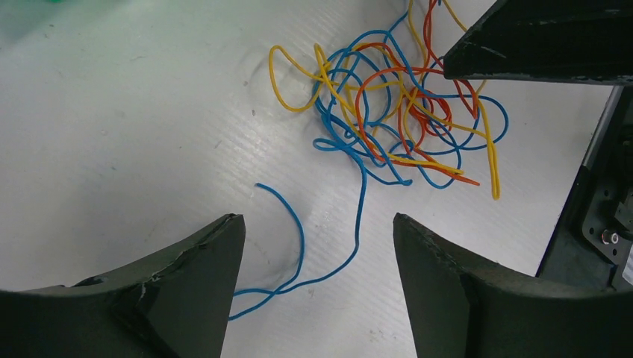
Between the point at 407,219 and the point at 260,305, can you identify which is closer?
the point at 407,219

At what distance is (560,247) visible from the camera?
275 mm

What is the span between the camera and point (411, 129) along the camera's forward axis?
21.6 centimetres

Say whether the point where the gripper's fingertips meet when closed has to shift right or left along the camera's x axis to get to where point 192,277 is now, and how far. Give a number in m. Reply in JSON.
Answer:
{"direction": "left", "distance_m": 0.035}

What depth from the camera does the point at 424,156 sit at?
0.716 feet

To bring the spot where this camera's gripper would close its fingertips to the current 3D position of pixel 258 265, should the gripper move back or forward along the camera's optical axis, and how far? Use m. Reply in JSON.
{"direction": "forward", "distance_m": 0.031}

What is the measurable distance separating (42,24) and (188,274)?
14.2 centimetres

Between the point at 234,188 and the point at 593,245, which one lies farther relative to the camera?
the point at 593,245

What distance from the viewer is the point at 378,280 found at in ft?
0.682

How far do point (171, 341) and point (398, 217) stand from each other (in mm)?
100

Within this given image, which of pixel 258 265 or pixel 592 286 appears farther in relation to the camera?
pixel 592 286

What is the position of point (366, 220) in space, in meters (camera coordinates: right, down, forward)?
(0.028, 0.024, 0.204)

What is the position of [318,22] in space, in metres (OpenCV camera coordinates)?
(-0.002, -0.094, 0.191)

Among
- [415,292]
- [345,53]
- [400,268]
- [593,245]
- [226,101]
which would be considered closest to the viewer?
[415,292]

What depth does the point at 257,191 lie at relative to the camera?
179 millimetres

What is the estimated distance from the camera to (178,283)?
0.083 meters

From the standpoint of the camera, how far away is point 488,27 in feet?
0.472

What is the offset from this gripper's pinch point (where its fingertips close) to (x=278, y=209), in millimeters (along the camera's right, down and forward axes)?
(-23, -3, 35)

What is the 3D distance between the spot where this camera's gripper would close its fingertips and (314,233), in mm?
44

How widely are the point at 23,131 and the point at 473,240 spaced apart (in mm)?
270

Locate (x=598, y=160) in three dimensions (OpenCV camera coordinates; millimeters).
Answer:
(255, -20, 294)

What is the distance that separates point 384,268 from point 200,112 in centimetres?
14.5

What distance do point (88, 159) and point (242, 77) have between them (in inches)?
3.36

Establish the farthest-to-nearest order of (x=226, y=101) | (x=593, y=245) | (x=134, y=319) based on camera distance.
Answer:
(x=593, y=245), (x=226, y=101), (x=134, y=319)

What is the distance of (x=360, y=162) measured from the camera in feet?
0.654

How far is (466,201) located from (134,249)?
212mm

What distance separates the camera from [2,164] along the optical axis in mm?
139
